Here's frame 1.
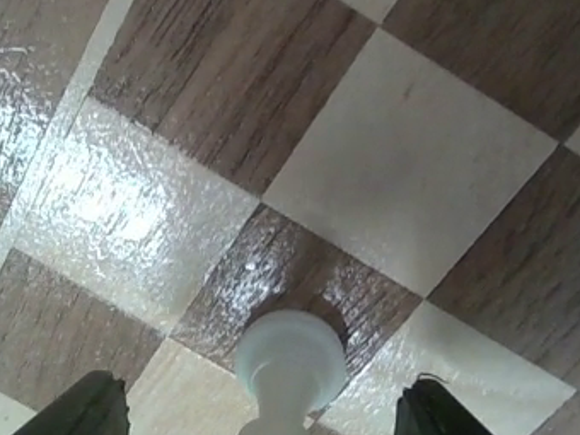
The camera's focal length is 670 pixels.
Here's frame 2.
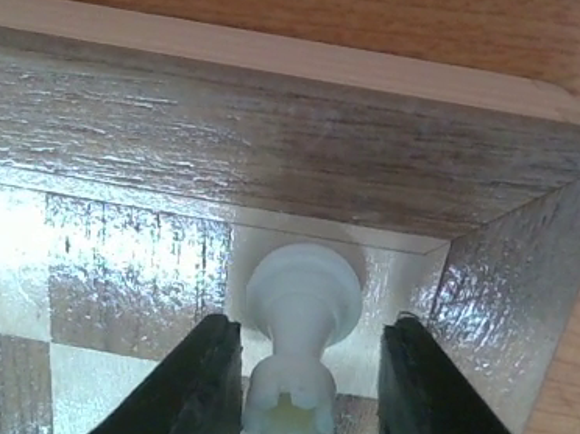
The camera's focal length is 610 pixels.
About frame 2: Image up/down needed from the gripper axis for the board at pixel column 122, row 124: up
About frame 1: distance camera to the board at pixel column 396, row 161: 9.5 cm
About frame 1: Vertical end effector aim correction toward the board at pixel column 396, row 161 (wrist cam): up
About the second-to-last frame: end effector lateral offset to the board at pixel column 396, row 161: right: 1.8 cm
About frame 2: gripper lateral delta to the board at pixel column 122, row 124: left: 2.8 cm
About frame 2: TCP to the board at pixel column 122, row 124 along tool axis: 0.9 cm
